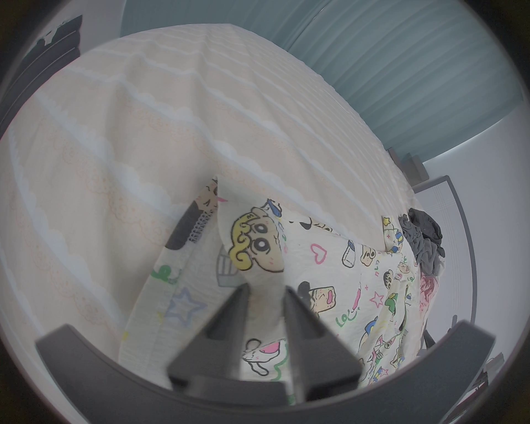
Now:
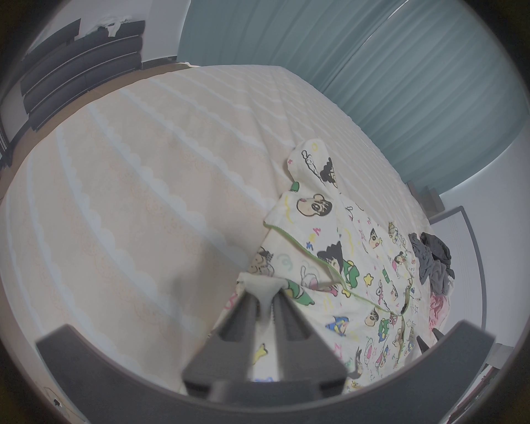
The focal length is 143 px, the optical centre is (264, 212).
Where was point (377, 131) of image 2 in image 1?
[354, 93]
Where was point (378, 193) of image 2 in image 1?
[363, 173]
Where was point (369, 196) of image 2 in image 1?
[353, 183]
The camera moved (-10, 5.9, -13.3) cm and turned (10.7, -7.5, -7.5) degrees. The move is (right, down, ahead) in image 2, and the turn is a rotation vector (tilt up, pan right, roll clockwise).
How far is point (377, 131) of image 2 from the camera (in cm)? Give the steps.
Same point in image 1: (354, 93)
Lens distortion: too large to triangulate
Depth by eye ≈ 97.0 cm
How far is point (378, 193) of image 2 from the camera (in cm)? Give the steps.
Same point in image 1: (363, 173)
Lens distortion: too large to triangulate
Depth by eye ≈ 41.6 cm
